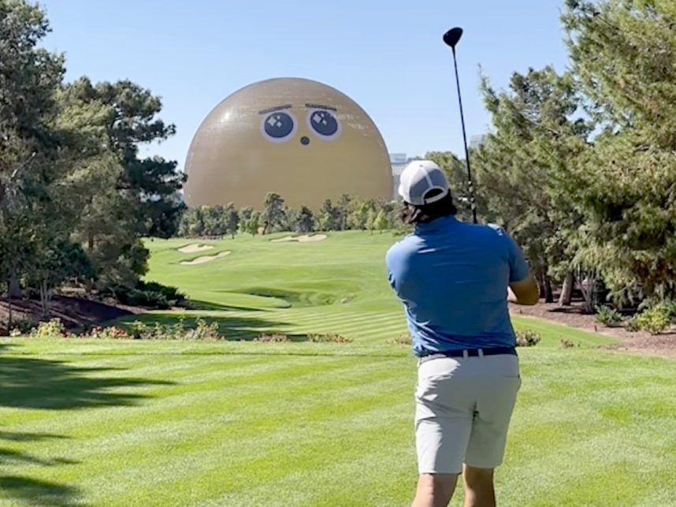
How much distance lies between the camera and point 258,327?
2969 cm

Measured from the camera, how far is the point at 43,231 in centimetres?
2798

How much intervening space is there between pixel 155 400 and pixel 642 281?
11.3 m

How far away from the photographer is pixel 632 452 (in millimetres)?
6270

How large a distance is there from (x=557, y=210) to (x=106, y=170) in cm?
1729

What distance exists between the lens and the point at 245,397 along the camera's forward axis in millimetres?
8195

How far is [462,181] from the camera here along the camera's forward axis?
4147 centimetres

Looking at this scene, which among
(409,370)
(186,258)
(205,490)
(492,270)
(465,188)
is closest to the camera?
(492,270)

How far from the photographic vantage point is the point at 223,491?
17.3 feet

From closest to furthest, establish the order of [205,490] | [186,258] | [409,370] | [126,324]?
[205,490], [409,370], [126,324], [186,258]

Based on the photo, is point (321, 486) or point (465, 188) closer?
point (321, 486)

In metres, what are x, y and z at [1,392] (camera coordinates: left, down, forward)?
(3.39, 1.40, 8.52)

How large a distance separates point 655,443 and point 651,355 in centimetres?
702

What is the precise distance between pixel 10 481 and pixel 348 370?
192 inches

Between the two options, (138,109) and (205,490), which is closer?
(205,490)

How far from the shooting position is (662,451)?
6320mm

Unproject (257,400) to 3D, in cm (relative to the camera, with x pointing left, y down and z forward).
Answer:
(77, 140, 806)

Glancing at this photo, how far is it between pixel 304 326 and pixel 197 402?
21547 millimetres

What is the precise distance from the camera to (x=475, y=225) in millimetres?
3697

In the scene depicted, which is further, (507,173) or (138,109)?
(138,109)

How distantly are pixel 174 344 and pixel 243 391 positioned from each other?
422cm

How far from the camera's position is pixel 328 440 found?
6.48 m

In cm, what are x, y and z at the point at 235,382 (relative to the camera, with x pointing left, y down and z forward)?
(110, 138, 902)
